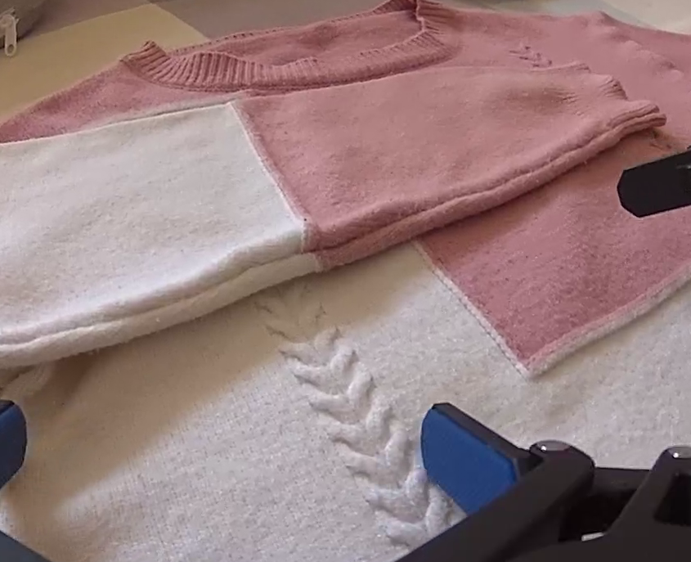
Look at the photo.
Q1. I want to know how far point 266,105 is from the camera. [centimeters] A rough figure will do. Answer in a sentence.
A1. The depth is 28 cm.

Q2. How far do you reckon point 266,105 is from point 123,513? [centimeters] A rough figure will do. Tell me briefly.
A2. Somewhere around 21 cm.

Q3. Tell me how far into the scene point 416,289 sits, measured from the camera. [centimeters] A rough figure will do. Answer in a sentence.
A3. I'd estimate 20 cm.

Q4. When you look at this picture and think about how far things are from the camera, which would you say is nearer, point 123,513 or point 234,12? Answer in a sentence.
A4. I'd say point 123,513.

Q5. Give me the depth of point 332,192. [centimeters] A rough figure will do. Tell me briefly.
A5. Looks like 23 cm.

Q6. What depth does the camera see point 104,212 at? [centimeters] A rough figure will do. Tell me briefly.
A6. Depth: 21 cm.

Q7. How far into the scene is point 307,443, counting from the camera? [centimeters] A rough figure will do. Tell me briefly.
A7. Roughly 16 cm from the viewpoint.

